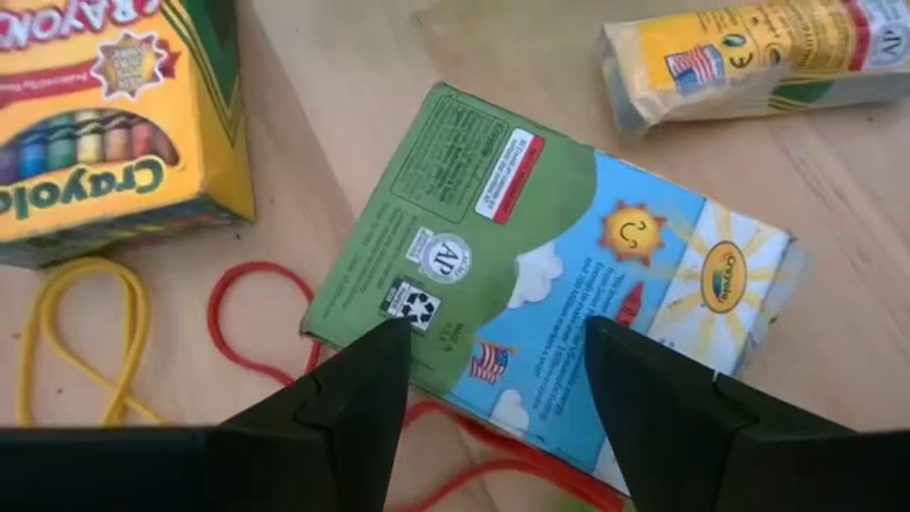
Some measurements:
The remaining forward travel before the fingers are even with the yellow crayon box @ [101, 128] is 3.3 cm.
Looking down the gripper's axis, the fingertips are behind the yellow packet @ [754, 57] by 3.8 cm.
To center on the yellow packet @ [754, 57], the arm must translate right.
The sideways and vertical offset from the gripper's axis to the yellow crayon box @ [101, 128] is 10.9 cm left and 4.7 cm up.
